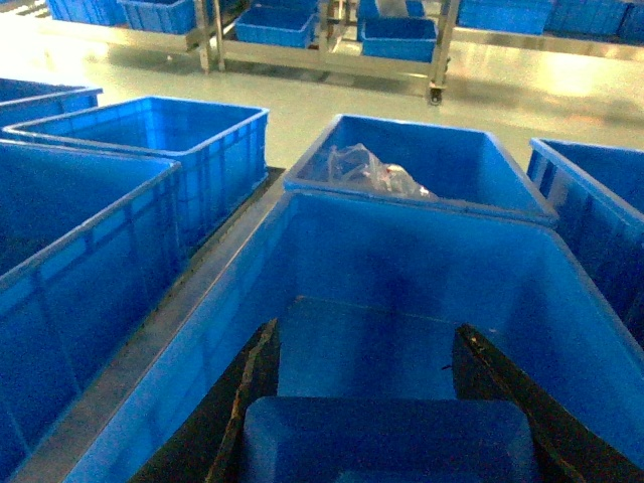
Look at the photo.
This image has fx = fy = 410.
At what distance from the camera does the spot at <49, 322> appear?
0.357 m.

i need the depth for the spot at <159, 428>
0.229 m.

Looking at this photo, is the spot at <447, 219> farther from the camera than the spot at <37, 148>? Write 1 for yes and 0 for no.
0

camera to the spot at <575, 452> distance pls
0.061 m.

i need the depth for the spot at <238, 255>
0.362 m.

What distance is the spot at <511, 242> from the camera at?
0.482 m.

